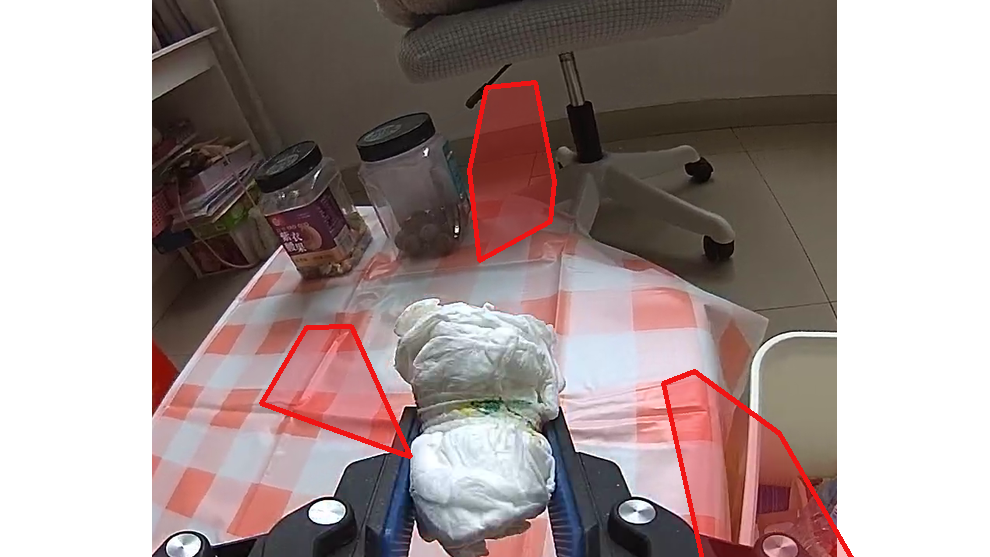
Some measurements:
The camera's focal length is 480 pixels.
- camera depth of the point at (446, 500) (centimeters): 8.5
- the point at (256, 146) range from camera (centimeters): 142.6
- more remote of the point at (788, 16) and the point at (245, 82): point at (245, 82)
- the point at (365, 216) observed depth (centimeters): 72.8
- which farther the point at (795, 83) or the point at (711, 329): point at (795, 83)
